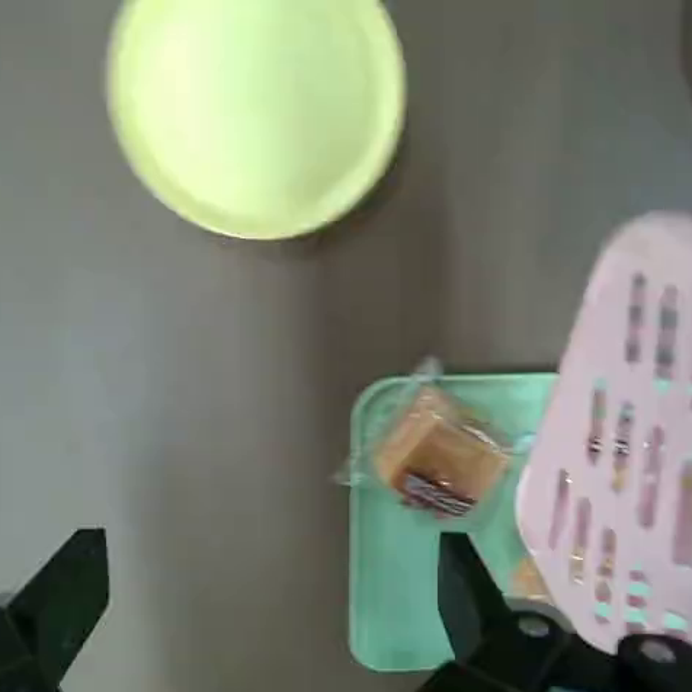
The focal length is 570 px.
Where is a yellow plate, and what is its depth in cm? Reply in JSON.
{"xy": [256, 108], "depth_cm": 37.6}
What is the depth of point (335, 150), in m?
0.384
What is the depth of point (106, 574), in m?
0.142
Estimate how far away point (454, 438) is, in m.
0.394
